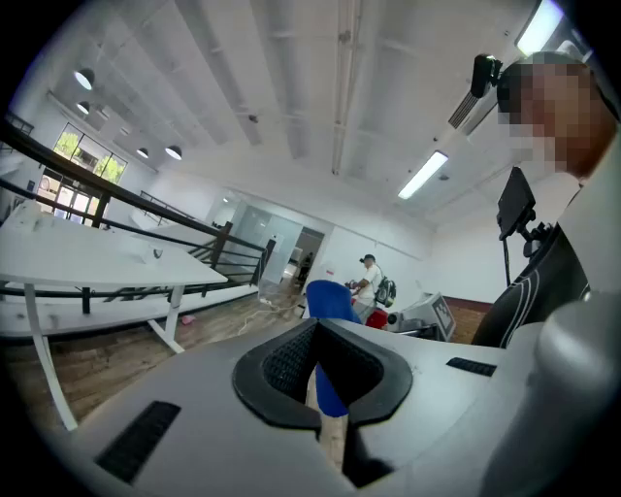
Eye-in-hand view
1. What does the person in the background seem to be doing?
Standing and handling something
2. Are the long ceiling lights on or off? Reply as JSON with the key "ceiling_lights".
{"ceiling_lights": "on"}
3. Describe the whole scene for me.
This is a wide, fisheye view of a bright indoor space with white walls, a high white ceiling and a wood-look floor. A white table and dark railings are on the left, and a blue chair is near the middle. One person is close by on the right, and another wearing a cap stands further back.
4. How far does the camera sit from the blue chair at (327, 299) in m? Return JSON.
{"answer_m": 0.16}
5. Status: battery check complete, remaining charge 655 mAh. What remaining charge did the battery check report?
The battery check reported 655 mAh remaining.
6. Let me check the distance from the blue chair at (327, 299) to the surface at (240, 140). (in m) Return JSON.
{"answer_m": 5.70}
